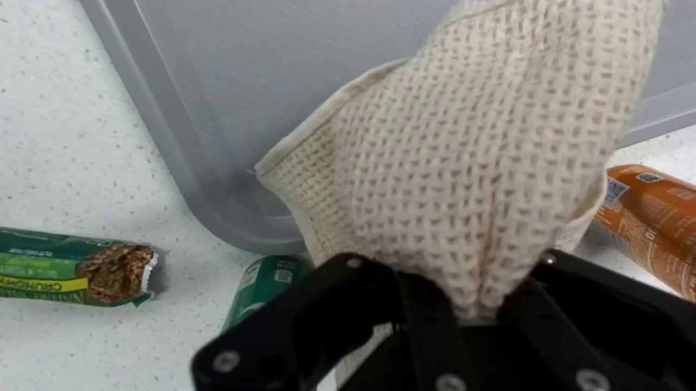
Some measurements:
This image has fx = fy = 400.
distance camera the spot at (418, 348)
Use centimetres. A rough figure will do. Approximately 8 cm.
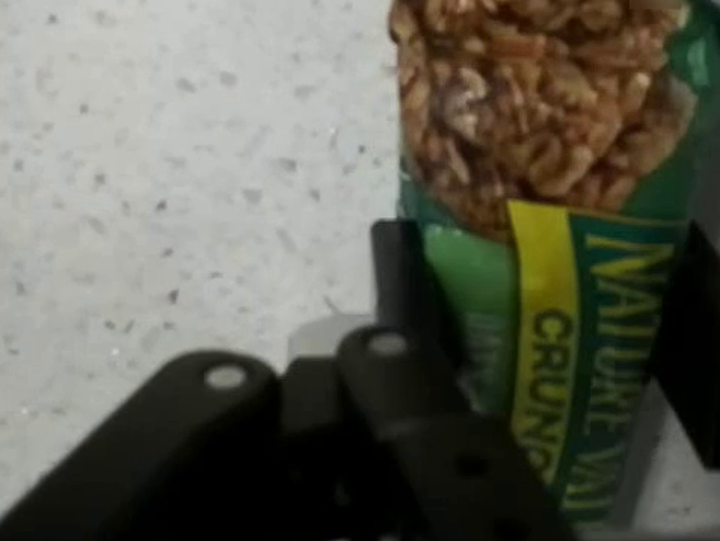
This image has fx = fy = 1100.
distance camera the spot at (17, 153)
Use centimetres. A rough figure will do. Approximately 19 cm.
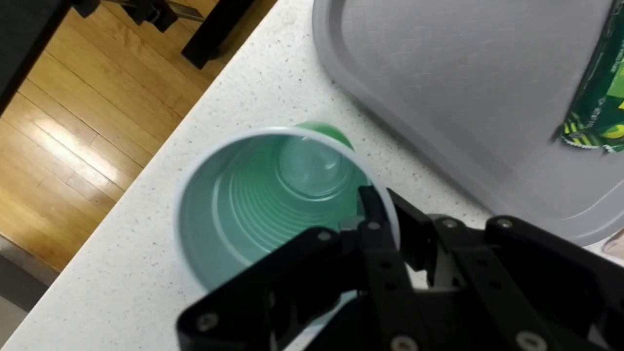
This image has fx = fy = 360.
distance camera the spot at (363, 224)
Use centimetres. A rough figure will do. Approximately 13 cm.
